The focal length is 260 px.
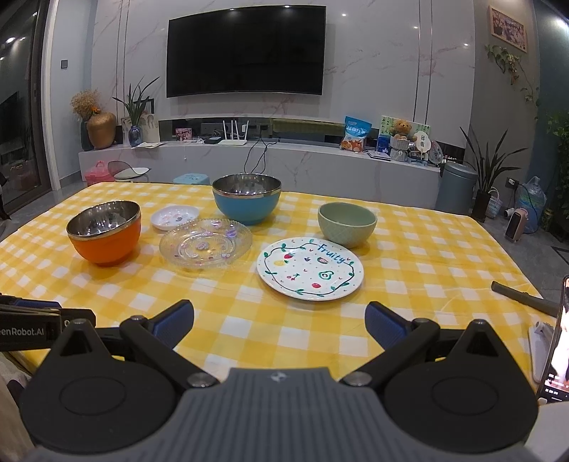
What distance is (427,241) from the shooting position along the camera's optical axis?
457mm

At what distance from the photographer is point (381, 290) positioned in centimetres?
33.3

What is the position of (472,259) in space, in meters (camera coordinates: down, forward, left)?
(0.038, 0.406, -0.363)

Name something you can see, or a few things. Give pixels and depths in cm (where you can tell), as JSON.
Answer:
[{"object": "television", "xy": [245, 49], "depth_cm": 150.5}, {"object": "phone", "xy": [558, 341]}]

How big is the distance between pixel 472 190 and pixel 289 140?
133.2 cm

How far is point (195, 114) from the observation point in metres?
1.887

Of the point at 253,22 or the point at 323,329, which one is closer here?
the point at 323,329

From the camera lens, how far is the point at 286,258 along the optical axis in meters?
0.385

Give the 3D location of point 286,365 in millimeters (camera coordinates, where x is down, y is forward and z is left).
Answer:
(120, 233, -6)

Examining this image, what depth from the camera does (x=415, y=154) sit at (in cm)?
163.6

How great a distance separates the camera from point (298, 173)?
173.5 centimetres

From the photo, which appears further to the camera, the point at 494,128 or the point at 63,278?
the point at 494,128

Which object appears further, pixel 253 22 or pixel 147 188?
pixel 253 22

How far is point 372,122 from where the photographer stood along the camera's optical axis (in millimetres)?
1708

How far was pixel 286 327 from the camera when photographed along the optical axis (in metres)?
0.277

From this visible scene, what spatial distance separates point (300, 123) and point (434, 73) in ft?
3.629

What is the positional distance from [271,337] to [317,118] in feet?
5.957
